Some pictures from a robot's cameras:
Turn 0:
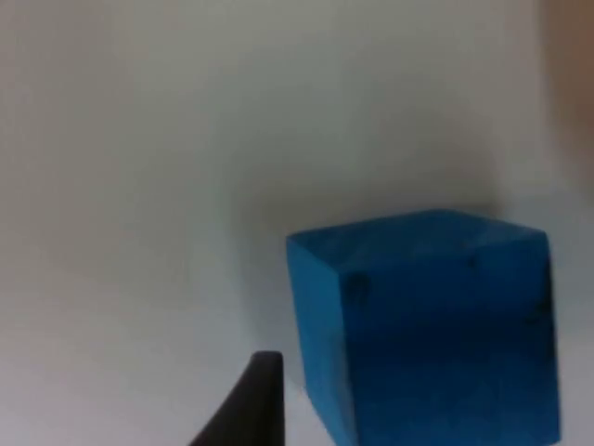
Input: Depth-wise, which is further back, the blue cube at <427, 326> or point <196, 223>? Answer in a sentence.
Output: Of the blue cube at <427, 326> and point <196, 223>, the camera is farther from point <196, 223>.
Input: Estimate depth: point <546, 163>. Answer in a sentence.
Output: Relative to the camera, point <546, 163> sits at a depth of 17.9 centimeters.
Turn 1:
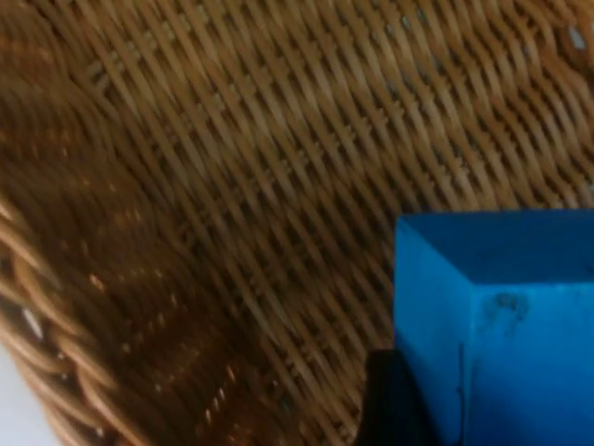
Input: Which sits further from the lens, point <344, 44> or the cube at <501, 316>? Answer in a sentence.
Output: Of the cube at <501, 316> and point <344, 44>, the more remote from the camera is point <344, 44>.
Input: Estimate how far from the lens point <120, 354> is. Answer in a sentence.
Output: The z-distance from the camera to point <120, 354> is 10.5 centimeters.
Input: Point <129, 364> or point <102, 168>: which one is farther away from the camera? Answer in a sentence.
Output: Between point <102, 168> and point <129, 364>, the one that lies farther from the camera is point <102, 168>.
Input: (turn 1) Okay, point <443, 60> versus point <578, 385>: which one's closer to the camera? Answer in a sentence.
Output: In the comparison between point <443, 60> and point <578, 385>, the closer to the camera is point <578, 385>.
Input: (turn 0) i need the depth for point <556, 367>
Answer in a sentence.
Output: Along the camera's viewing axis, point <556, 367> is 13.0 centimeters out.
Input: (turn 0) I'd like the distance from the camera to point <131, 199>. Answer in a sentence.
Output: Point <131, 199> has a depth from the camera of 15.2 centimeters.
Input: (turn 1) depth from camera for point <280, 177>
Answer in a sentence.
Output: The distance from the camera to point <280, 177> is 16.0 centimeters.
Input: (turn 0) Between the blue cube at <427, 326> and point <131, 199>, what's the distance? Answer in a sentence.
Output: The distance of the blue cube at <427, 326> from point <131, 199> is about 8.3 centimeters.
